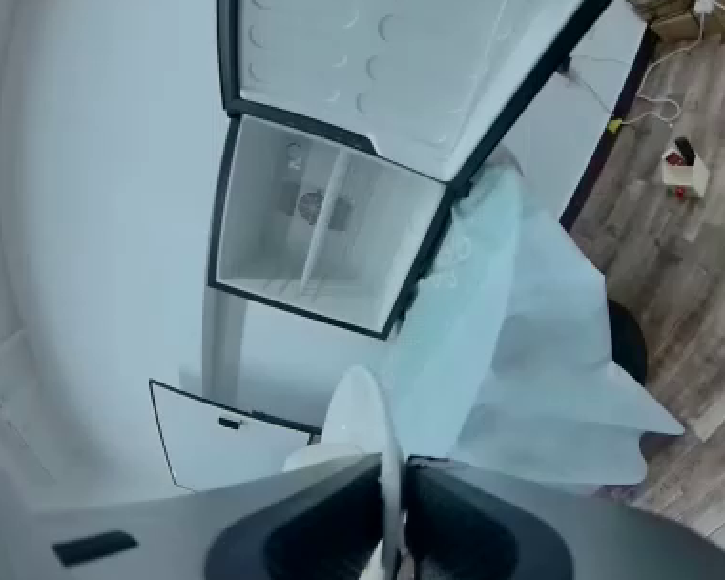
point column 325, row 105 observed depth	0.41 metres
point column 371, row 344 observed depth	1.38 metres
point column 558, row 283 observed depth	0.31 metres
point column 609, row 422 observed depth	0.33 metres
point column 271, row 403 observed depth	1.61 metres
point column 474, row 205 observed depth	0.47 metres
